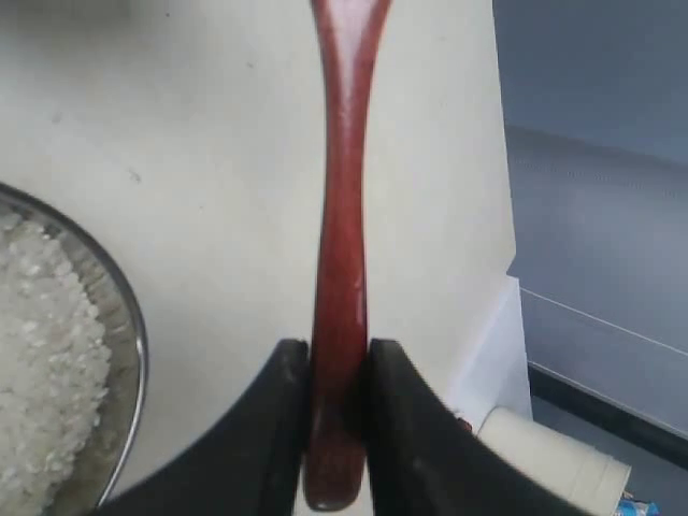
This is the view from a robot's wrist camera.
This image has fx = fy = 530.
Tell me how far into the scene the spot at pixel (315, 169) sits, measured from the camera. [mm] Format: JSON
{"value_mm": 300}
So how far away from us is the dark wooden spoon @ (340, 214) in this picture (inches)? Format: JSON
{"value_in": 4.1}
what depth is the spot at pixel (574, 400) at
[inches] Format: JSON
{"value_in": 79.5}
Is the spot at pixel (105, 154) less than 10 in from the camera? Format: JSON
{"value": true}
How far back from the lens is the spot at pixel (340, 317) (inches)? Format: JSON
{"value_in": 4.1}
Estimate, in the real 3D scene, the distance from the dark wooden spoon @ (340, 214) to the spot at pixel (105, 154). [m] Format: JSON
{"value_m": 0.130}
